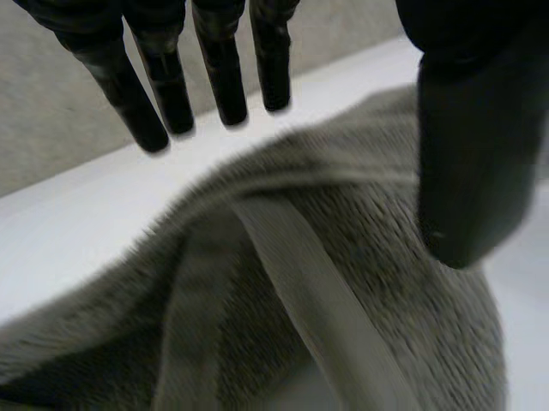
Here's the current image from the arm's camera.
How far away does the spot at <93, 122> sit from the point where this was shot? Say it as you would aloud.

Twenty-five inches.

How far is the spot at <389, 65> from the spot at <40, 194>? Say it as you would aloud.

Twenty-nine inches.

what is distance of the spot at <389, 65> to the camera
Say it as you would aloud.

Thirty inches.

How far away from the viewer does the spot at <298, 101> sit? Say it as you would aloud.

Twenty-seven inches.

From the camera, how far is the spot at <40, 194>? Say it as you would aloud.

Twenty-three inches.

